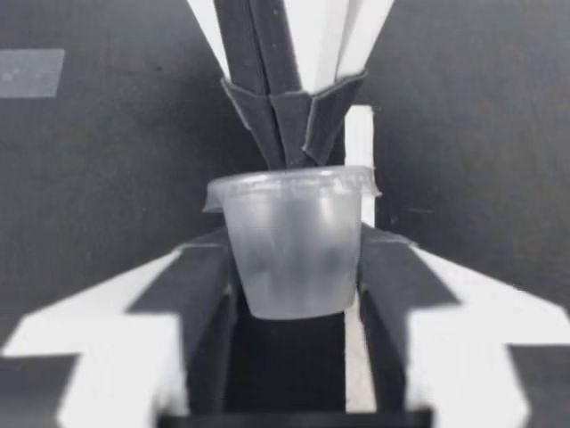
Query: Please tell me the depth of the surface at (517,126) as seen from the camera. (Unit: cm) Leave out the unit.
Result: 18.1
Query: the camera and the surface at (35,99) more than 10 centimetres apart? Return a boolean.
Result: true
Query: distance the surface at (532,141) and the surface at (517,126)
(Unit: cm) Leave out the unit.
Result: 0.7
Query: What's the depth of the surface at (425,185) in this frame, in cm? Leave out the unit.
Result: 17.4
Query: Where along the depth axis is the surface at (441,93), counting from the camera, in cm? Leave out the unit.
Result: 18.5
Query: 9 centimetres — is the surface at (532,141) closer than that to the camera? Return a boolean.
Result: false
